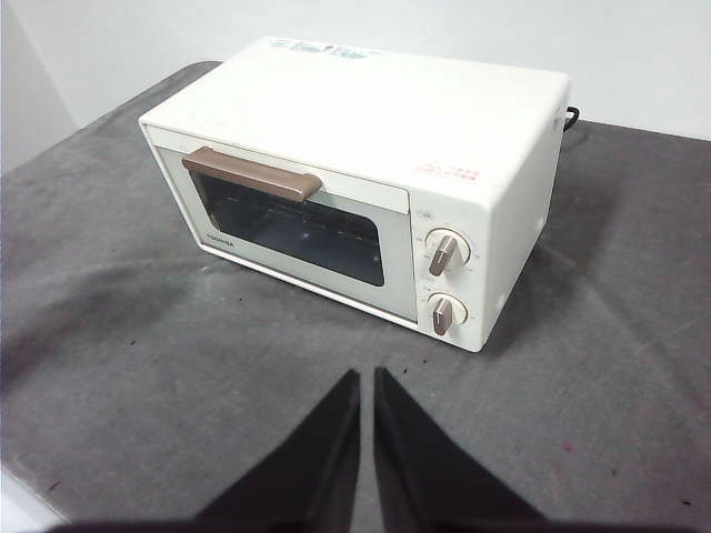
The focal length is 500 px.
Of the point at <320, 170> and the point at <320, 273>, the point at <320, 170> is higher.
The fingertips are 0.321 m off the table.
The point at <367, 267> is 0.087 m above the table.
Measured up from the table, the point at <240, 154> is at 0.191 m.
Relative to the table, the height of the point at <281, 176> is 0.189 m.
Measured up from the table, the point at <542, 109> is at 0.206 m.
